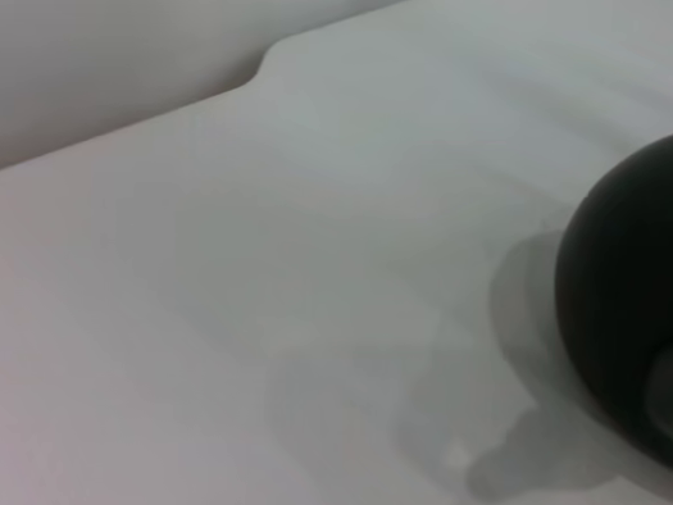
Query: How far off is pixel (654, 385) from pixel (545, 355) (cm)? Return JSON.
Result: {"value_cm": 7.1}
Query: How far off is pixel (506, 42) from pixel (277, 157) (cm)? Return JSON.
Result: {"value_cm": 19.4}
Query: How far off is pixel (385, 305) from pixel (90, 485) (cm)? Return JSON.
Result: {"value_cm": 11.9}
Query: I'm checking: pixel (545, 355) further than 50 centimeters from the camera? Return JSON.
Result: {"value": false}
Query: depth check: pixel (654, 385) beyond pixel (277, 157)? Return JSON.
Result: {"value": false}
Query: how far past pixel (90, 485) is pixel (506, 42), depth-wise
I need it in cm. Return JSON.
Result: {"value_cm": 24.9}
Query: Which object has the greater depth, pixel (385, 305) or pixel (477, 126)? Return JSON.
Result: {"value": "pixel (477, 126)"}
